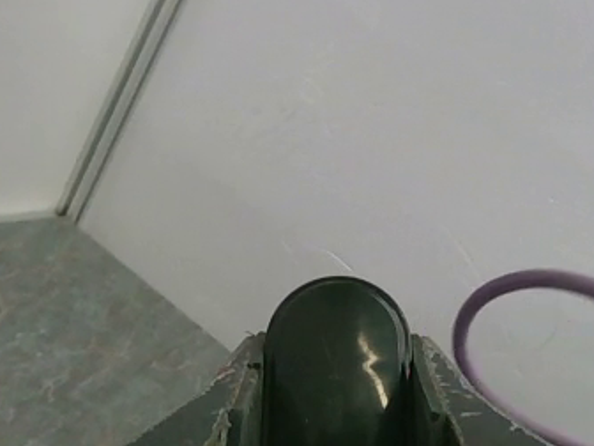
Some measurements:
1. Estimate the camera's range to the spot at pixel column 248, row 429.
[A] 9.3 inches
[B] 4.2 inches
B
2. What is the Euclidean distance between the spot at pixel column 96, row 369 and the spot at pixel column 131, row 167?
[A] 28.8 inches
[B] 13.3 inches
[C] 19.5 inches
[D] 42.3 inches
B
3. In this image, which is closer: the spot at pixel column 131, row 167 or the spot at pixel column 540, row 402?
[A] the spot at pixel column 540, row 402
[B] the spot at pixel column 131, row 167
A
